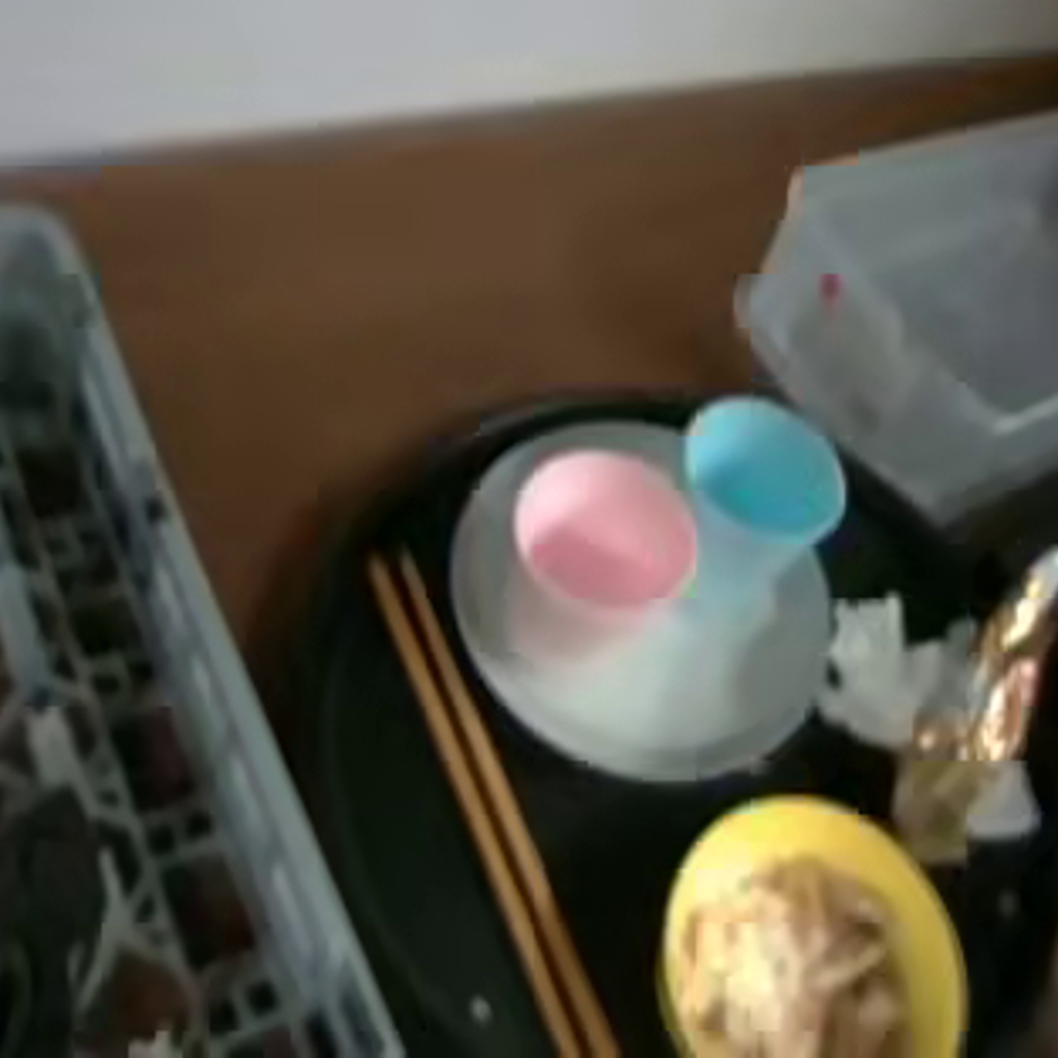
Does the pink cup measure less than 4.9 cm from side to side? No.
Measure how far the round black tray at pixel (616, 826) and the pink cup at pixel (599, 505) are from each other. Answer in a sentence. The vector from the round black tray at pixel (616, 826) to the pink cup at pixel (599, 505) has a length of 14 cm.
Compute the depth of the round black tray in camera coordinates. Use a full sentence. The distance from the camera to the round black tray comes out to 47 cm.
